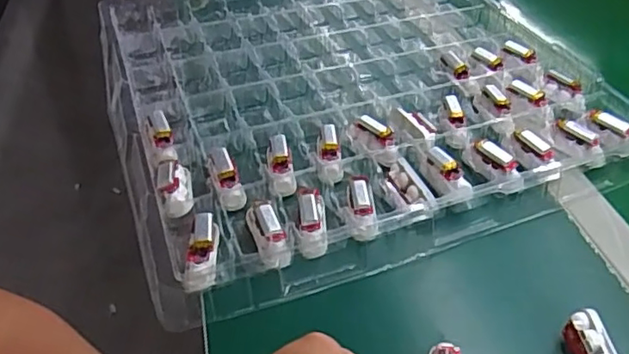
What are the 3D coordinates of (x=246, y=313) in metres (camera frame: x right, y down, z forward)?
(-0.045, 0.092, 0.412)

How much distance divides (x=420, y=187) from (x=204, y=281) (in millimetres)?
183

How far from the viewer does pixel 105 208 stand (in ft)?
5.287

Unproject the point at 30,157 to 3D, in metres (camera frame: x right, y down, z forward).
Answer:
(-0.832, -0.062, 1.779)

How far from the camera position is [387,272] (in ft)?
1.430

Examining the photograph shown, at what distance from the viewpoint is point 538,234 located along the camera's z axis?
1.517 feet

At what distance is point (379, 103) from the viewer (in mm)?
557

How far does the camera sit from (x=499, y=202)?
0.485 metres

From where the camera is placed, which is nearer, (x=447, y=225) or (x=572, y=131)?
(x=447, y=225)

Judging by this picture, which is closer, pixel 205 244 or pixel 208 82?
pixel 205 244

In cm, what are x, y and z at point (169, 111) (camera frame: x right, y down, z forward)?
(-14.0, -6.5, 57.5)

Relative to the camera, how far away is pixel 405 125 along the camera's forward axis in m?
0.532

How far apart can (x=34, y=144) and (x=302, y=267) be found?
5.502 ft

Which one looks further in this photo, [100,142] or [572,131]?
[100,142]

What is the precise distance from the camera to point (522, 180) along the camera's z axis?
1.535ft

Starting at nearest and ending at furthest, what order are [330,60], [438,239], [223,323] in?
[223,323] → [438,239] → [330,60]

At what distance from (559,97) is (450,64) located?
11.8 cm

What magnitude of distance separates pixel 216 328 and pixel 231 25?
0.403 metres

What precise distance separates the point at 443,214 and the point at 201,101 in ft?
0.883

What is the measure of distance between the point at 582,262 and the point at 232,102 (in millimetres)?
350

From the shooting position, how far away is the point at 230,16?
0.696 metres

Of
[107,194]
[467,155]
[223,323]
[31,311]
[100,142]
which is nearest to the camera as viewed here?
[31,311]

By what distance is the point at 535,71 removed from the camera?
1.979 feet
